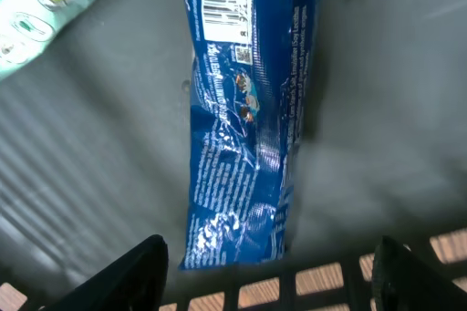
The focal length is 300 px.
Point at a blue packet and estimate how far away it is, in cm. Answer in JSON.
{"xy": [253, 18], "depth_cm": 9.2}
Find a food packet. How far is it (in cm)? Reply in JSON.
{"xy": [22, 10], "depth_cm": 9.9}
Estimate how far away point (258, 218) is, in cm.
13.5
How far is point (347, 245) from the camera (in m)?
0.167
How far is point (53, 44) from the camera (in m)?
0.138
